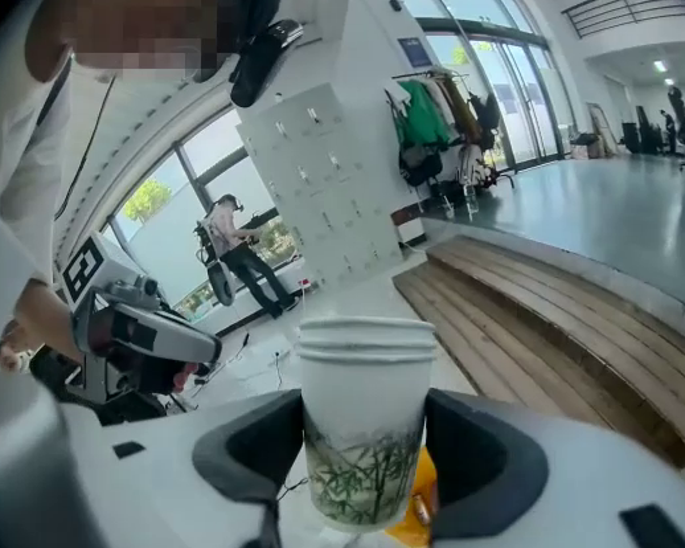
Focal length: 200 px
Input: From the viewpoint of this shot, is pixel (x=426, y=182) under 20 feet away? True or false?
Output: True
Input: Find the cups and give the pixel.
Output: (x=364, y=424)
